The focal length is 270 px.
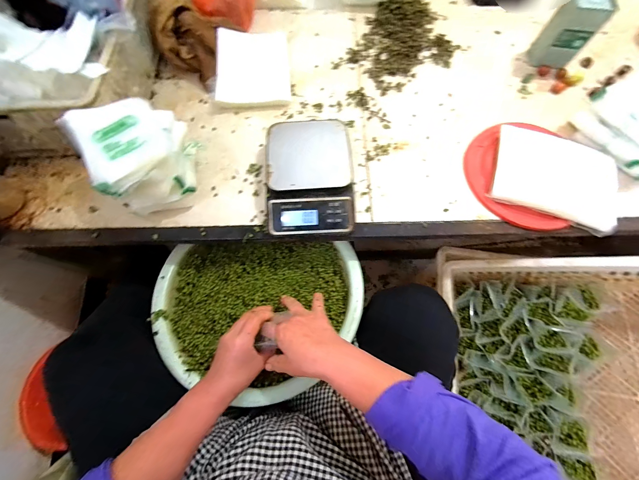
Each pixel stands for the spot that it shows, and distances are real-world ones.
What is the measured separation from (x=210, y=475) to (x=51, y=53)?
0.691 m

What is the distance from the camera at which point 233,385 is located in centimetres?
37.4

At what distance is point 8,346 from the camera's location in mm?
639

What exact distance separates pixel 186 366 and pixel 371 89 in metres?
0.650

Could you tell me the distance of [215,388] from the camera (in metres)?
0.366

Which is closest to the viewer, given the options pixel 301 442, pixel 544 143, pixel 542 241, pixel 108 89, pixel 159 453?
pixel 159 453

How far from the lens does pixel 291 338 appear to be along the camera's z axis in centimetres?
35.6

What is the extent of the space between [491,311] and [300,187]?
466 mm

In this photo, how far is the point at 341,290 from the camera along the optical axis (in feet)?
1.732

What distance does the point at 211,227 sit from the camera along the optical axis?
1.578 ft

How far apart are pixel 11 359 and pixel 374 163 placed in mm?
957

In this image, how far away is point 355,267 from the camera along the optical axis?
20.42 inches

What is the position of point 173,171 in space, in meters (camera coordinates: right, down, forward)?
(-0.237, -0.111, 0.436)

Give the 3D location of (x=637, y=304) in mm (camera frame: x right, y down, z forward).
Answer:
(640, 129, 540)

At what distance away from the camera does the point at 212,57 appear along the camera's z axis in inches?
22.55

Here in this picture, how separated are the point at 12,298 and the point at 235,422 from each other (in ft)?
2.374

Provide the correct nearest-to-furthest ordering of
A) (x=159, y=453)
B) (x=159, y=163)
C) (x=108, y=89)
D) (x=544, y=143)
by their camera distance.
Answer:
1. (x=159, y=453)
2. (x=159, y=163)
3. (x=108, y=89)
4. (x=544, y=143)

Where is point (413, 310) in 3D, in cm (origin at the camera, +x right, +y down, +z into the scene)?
(16.2, 12.1, 46.4)

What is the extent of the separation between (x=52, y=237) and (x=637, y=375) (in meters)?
1.133

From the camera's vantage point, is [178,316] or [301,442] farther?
[178,316]

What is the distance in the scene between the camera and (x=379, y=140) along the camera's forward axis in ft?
1.781

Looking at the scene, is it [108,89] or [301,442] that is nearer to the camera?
[301,442]

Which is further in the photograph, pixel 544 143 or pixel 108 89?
pixel 544 143
